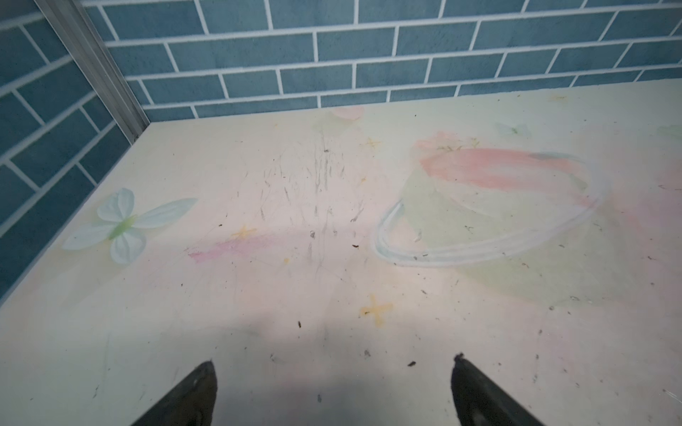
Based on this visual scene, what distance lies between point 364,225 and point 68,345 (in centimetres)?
23.8

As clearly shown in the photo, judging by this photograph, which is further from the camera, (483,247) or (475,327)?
(483,247)

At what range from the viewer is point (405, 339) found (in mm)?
160

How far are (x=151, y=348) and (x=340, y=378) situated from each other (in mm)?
131

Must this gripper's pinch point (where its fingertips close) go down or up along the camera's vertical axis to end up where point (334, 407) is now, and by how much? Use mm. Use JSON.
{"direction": "down", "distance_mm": 44}

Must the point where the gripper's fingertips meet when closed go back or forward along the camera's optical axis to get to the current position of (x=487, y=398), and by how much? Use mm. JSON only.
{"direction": "back", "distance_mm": 24}

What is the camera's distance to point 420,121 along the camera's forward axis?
35.0cm

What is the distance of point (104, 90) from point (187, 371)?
428 mm

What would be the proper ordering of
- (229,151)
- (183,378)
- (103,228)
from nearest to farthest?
(183,378), (103,228), (229,151)

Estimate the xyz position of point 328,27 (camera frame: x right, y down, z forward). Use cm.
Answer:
(-0.5, -28.1, 35.1)

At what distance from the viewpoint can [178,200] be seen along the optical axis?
0.26 meters

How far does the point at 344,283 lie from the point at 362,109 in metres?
0.30

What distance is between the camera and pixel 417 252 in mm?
204

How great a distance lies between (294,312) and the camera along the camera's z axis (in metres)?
0.17

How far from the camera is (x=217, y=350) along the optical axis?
16.1 centimetres

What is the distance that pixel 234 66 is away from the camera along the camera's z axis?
1.231 ft

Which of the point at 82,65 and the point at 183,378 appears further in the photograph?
the point at 82,65

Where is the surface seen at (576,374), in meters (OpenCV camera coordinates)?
(0.148, 0.080, 0.144)

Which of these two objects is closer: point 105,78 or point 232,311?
point 232,311

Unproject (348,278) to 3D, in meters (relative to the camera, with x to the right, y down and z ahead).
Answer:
(0.014, 0.035, 0.191)

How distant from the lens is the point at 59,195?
29.2cm

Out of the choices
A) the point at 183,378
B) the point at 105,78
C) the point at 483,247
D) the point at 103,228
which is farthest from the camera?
the point at 105,78

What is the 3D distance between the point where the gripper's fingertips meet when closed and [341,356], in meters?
0.07

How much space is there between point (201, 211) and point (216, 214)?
0.02 metres

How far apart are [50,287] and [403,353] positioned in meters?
0.29

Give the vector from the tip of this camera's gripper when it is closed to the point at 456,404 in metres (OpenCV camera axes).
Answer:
(0.046, 0.007, -0.007)

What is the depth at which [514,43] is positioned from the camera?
38.6 centimetres
